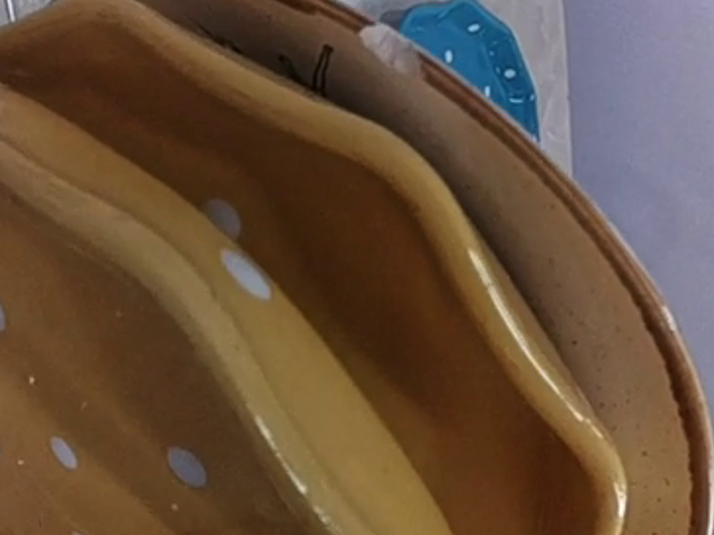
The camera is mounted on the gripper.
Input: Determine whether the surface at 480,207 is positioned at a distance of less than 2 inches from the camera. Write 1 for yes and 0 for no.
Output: 0
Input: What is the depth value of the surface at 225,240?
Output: 3.1 inches.
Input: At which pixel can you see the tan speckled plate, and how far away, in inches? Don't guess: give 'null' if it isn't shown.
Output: 646,396, 3.6 inches
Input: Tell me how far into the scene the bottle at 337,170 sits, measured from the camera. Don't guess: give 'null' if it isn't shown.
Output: null
